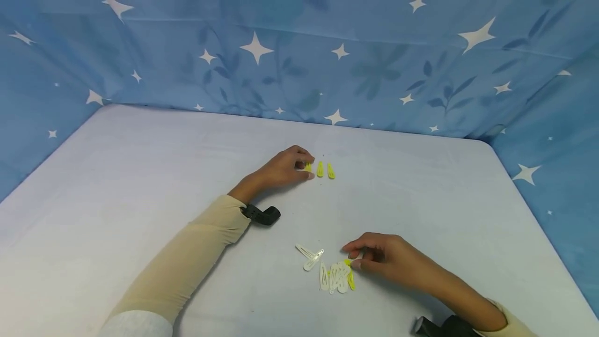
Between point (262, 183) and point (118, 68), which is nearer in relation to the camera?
point (262, 183)

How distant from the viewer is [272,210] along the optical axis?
0.392m

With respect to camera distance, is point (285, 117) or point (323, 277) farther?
point (285, 117)

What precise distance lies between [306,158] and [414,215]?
247mm

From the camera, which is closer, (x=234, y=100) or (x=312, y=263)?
(x=312, y=263)

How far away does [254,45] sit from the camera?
1.364 feet

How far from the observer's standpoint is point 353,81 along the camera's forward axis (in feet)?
1.497

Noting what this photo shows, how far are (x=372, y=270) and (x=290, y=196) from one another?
0.197m

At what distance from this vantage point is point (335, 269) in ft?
1.156

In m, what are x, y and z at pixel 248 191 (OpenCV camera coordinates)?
(-0.079, 0.042, 0.371)

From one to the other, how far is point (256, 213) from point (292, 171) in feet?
0.355

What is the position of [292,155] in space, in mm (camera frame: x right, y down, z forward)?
(-6, -28, 429)

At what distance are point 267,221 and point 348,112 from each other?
0.347 meters

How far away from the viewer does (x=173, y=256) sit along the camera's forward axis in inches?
11.30

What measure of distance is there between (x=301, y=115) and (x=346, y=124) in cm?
12.1

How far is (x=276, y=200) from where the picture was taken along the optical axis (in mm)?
426

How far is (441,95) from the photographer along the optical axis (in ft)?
1.558

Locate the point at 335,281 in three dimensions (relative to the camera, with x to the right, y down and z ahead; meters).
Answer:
(0.062, 0.197, 0.345)

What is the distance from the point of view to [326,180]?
1.532ft

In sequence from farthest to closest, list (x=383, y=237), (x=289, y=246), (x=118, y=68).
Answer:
(x=118, y=68)
(x=289, y=246)
(x=383, y=237)

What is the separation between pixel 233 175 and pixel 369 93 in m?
0.352

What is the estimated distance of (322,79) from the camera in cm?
46.0

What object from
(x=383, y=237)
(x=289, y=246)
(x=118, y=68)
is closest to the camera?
(x=383, y=237)
